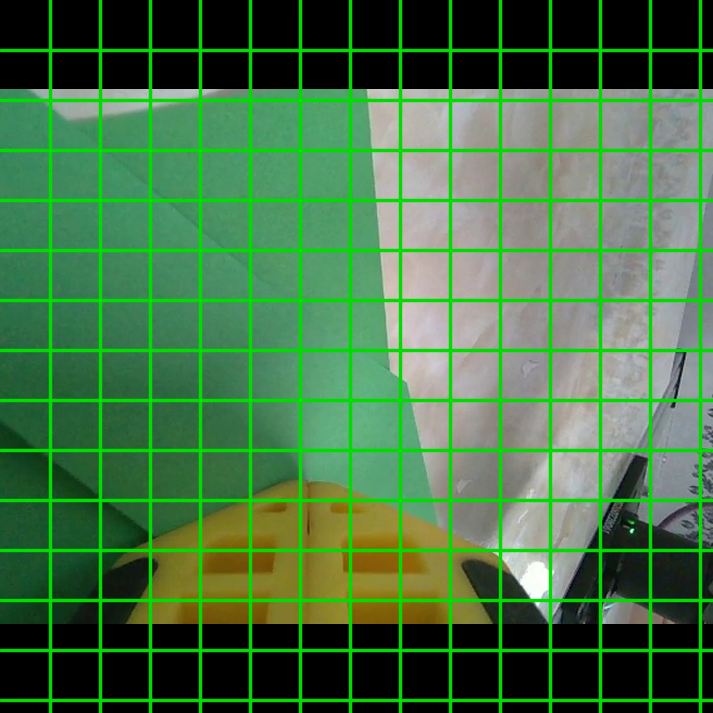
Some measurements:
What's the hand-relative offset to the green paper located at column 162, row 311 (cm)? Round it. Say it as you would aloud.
Left two centimetres / up five centimetres / back one centimetre.
